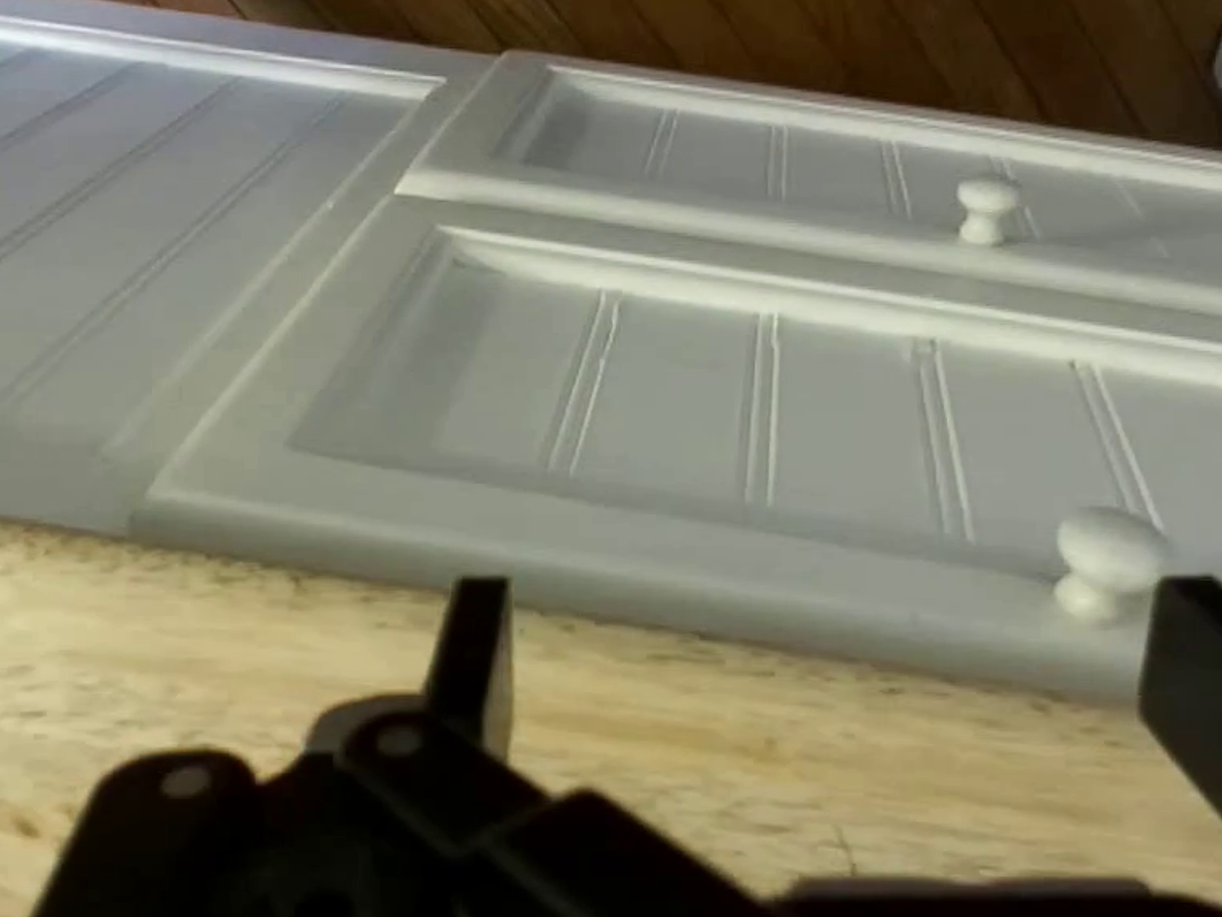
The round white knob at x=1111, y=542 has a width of 0.9in.
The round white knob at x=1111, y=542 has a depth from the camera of 10.9in.
